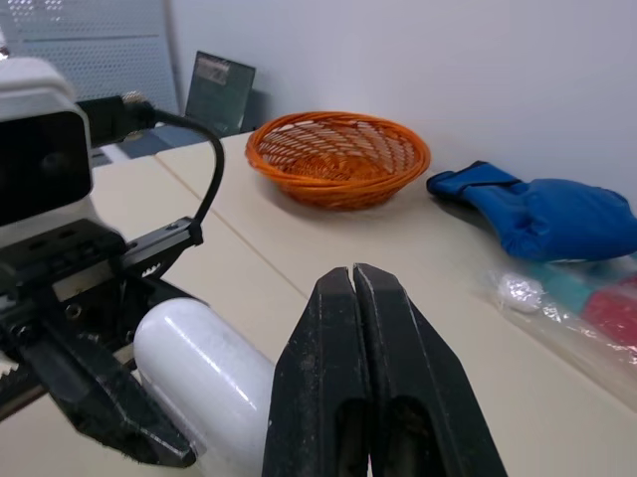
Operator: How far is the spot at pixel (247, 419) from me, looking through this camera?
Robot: 82 mm
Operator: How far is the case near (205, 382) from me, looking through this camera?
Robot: 89 mm
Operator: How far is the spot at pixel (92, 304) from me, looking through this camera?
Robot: 160 mm
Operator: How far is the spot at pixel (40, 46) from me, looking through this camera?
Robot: 1069 mm
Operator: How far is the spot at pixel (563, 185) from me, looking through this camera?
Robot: 480 mm
